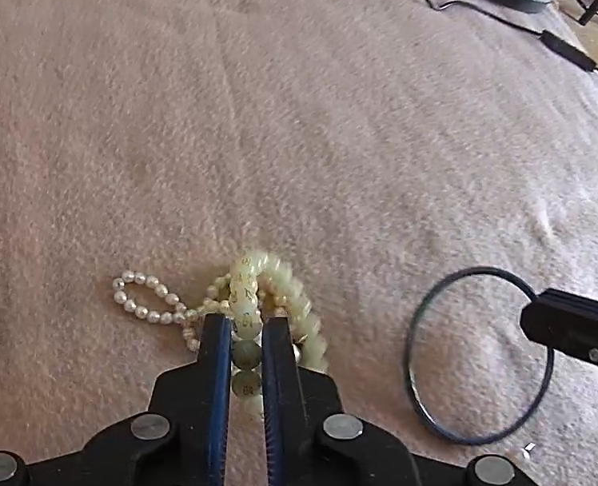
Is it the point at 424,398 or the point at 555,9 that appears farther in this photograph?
the point at 555,9

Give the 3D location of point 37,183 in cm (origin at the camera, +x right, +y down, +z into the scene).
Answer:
(-9.6, -2.1, 16.3)

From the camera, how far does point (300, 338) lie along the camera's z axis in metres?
0.160

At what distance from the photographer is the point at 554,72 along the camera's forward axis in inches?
14.38

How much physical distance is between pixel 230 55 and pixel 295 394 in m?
0.189

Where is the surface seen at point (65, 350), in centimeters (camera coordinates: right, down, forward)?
(-7.3, 3.5, 14.1)

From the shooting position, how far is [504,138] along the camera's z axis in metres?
0.281

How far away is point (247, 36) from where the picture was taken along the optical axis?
0.243 meters

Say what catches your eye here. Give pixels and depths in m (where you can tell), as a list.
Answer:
- pink blanket (320, 117): 0.231 m
- pale green bead bracelet (273, 280)

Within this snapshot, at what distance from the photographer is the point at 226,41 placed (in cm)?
23.6

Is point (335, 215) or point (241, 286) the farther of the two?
point (335, 215)

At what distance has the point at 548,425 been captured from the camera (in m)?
0.193

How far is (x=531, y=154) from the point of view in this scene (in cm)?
28.4

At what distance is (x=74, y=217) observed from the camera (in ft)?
0.535

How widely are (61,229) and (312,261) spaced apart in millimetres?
95

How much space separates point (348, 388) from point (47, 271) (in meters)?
0.112

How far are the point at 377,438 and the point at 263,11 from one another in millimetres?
247

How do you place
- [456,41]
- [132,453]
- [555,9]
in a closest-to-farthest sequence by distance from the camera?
[132,453], [456,41], [555,9]
